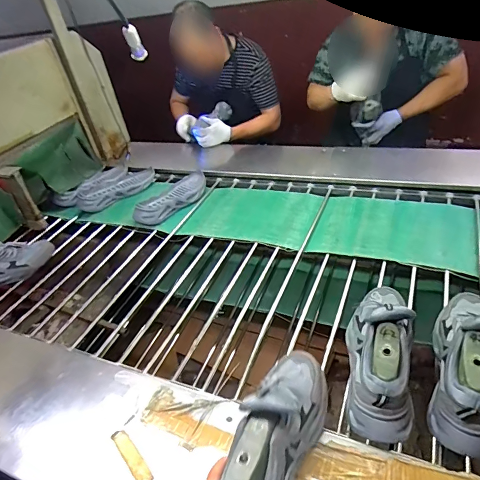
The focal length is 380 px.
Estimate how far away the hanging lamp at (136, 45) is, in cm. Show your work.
Opposite edges: (125, 26), (142, 61)
Real size parallel to the image plane ≈ 13.5 cm
Size in the image = √((142 - 125)² + (61 - 26)²) = 39 px
Depth = focal length × real size / size in the image = 380 × 13.5 / 39 = 131.5 cm
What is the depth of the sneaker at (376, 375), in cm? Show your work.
Opposite edges: (383, 286), (380, 443)
Real size parallel to the image plane ≈ 28.2 cm
Size in the image = √((383 - 380)² + (443 - 286)²) = 157 px
Depth = focal length × real size / size in the image = 380 × 28.2 / 157 = 68.3 cm
